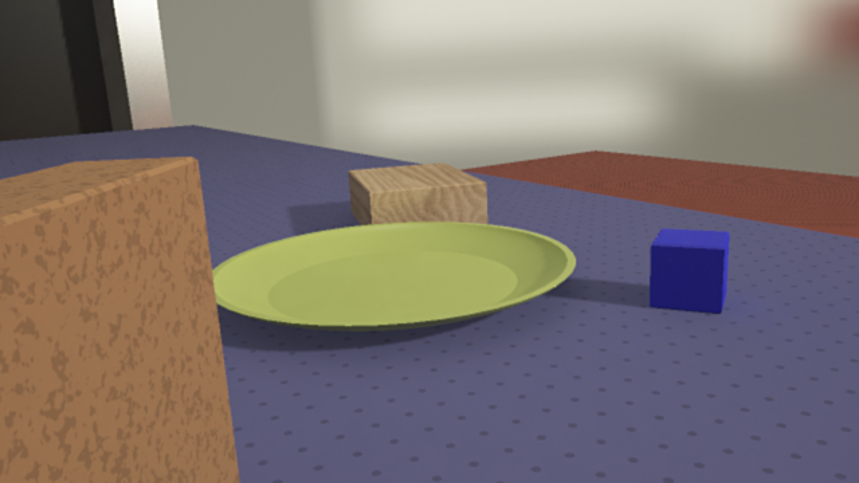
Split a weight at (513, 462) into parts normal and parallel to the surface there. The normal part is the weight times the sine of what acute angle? about 90 degrees
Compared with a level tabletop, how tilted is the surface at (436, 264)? about 0 degrees
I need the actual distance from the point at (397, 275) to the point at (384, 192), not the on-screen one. about 0.090 m
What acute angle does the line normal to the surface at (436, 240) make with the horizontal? about 69 degrees
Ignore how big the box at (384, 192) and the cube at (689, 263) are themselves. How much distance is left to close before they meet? about 0.148 m
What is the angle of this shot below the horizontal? about 14 degrees
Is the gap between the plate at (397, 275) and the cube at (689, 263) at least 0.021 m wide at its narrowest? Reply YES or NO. YES
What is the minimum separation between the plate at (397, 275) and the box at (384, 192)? about 0.010 m
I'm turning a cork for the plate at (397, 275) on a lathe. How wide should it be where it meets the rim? about 0.166 m
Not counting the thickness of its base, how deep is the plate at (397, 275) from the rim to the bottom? about 0.011 m
